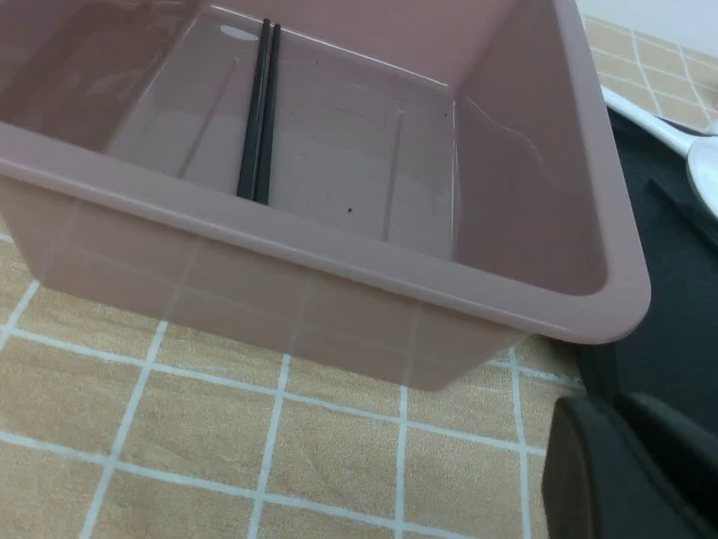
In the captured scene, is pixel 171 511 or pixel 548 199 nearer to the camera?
pixel 171 511

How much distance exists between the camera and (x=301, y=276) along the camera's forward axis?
0.199 meters

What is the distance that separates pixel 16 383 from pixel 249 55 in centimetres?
25.2

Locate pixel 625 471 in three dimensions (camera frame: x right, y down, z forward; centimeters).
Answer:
(3.6, 2.7, 9.2)

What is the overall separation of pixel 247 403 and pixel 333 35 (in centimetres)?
27.4

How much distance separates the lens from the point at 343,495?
0.228 meters

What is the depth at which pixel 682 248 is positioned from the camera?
39.0cm

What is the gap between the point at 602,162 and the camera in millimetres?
251

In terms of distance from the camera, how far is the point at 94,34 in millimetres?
285

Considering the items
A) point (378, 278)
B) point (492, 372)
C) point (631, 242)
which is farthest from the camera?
point (492, 372)

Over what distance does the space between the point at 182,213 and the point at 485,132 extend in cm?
23.1

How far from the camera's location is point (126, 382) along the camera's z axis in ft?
0.758

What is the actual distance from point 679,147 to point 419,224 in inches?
8.62

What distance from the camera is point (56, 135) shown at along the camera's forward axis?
0.260 m

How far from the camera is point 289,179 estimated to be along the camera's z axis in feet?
1.101

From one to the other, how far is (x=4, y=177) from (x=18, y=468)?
8.7 cm

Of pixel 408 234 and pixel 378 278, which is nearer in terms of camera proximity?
pixel 378 278

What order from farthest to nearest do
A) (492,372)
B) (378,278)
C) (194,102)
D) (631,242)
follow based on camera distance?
(194,102)
(492,372)
(631,242)
(378,278)

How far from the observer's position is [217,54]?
395 mm

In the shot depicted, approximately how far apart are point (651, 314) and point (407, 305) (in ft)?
0.626

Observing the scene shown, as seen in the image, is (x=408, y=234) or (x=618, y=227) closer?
(x=618, y=227)

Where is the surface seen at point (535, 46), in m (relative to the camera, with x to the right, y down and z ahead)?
(0.088, -0.112, 0.344)

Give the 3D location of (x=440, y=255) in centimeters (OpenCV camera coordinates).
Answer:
(4.0, -0.7, 33.3)
